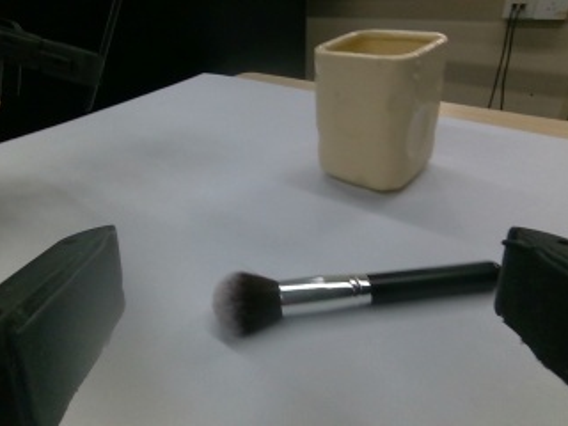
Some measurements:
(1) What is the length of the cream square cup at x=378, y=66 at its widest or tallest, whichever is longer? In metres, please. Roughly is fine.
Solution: 0.14 metres
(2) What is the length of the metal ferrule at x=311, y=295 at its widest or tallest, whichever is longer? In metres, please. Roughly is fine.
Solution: 0.05 metres
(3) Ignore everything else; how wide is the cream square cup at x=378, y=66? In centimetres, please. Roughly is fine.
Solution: 9 centimetres
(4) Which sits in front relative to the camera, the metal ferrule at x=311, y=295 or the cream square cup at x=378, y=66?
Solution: the metal ferrule
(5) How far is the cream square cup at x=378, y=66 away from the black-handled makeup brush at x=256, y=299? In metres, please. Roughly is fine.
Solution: 0.17 metres
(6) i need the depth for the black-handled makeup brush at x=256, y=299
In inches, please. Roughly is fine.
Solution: 8 inches
